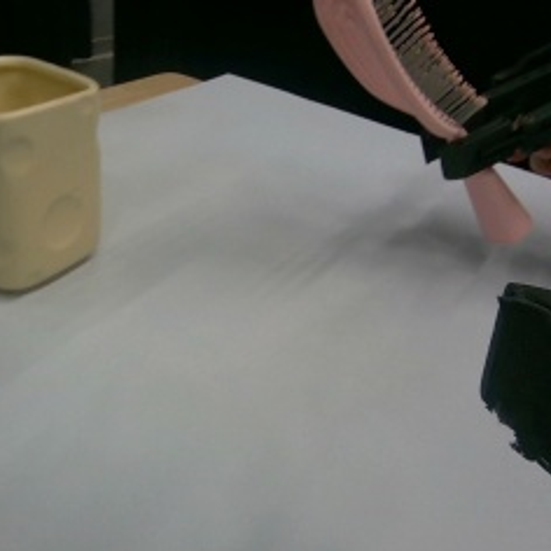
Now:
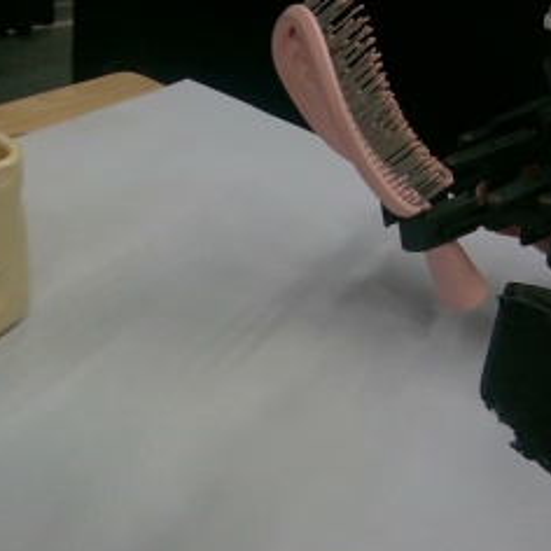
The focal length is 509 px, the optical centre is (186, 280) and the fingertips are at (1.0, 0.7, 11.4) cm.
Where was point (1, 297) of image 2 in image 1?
[77, 226]
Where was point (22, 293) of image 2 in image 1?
[94, 225]
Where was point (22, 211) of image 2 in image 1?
[98, 143]
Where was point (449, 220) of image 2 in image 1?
[486, 144]
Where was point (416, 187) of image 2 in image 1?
[455, 117]
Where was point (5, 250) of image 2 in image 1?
[83, 177]
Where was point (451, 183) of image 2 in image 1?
[486, 105]
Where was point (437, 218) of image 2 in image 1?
[474, 142]
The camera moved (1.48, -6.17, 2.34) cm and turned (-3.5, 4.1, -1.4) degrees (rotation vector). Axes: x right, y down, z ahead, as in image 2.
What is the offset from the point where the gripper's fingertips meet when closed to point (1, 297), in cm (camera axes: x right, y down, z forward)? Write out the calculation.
Match in image 1: (77, 226)
Lens distortion: small
Without the rotation = (77, 226) rotated by (3.5, -4.1, 1.4) degrees = (39, 190)
Disparity in y = 190 − 297 = -107 px
Pixels from centre = 190 − 280 = -90 px
Depth = (focal length × move down − pixels from centre × move ahead) / disparity = (509 × (-6.17) − (-90) × 2.34) / (-107) = (-3140.53 − (-210.6)) / (-107) = -2929.93 / (-107) = 27.4 cm
Right of the camera = (x − centre x) × depth / focal length = (1 − 186) × 27.4 / 509 = -10.0 cm
Down from the camera = (y − centre y) × depth / focal length = (297 − 280) × 27.4 / 509 = 0.9 cm
Offset = (right, down, depth) − fingertips = (-10.0, 0.9, 27.4) − (1.0, 0.7, 11.4) = (-11.0, 0.2, 16.0) cm
Between the fingers? no
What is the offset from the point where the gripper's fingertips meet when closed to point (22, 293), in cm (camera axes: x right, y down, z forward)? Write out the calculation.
Match in image 1: (94, 225)
Lens distortion: small
Without the rotation = (94, 225) rotated by (3.5, -4.1, 1.4) degrees = (57, 189)
Disparity in y = 189 − 293 = -104 px
Pixels from centre = 189 − 280 = -91 px
Depth = (focal length × move down − pixels from centre × move ahead) / disparity = (509 × (-6.17) − (-91) × 2.34) / (-104) = (-3140.53 − (-212.94)) / (-104) = -2927.59 / (-104) = 28.1 cm
Right of the camera = (x − centre x) × depth / focal length = (22 − 186) × 28.1 / 509 = -9.1 cm
Down from the camera = (y − centre y) × depth / focal length = (293 − 280) × 28.1 / 509 = 0.7 cm
Offset = (right, down, depth) − fingertips = (-9.1, 0.7, 28.1) − (1.0, 0.7, 11.4) = (-10.1, 0.0, 16.7) cm
Between the fingers? no
